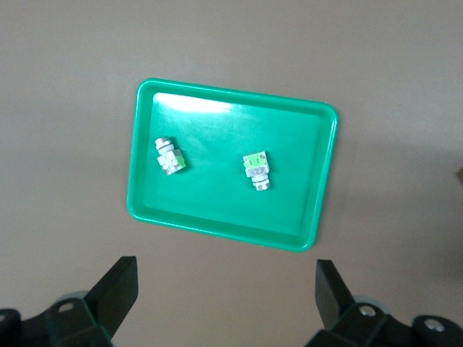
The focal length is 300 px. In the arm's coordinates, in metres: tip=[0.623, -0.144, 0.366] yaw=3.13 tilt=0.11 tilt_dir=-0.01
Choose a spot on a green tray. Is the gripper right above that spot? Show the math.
Green tray: at (216, 125)
Where the gripper would land: (264, 181)
Error right in the picture ≈ -0.083 m
Error up in the picture ≈ 0.093 m
Picture right, in the arm's axes = (cos(yaw), sin(yaw)) = (cos(3.13), sin(3.13)) = (-1.000, 0.012)
Picture up, in the arm's axes = (-sin(yaw), cos(yaw)) = (-0.012, -1.000)
Move = error right · picture right + error up · picture up = -0.083 · (-1.000, 0.012) + 0.093 · (-0.012, -1.000) = (0.082, -0.094) m
New position = tip + move = (0.623, -0.144) + (0.082, -0.094) = (0.705, -0.238) m
Length of the move = √(0.082² + (-0.094)²) = 0.125 m
Lined up (within 0.02 m)? 0.125 ≥ 0.02, so no
